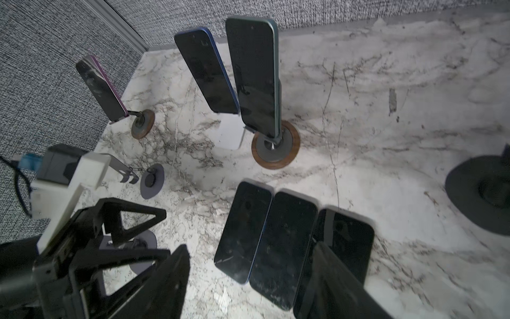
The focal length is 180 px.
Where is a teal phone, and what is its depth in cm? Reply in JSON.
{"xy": [252, 33], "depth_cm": 18.6}
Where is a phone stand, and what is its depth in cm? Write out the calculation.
Pixel: (144, 121)
Edges: (141, 111), (143, 137)
Apparent span = √((143 - 141)² + (137 - 111)²) = 26 px
Actual span ≈ 7.9 cm
Distance = focal length · actual span / apparent span = 180 · 7.9 / 26 = 54.7 cm
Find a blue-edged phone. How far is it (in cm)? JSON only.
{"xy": [195, 43], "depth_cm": 26.9}
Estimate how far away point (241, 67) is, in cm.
22.7
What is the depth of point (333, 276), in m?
0.072
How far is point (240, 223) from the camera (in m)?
0.313
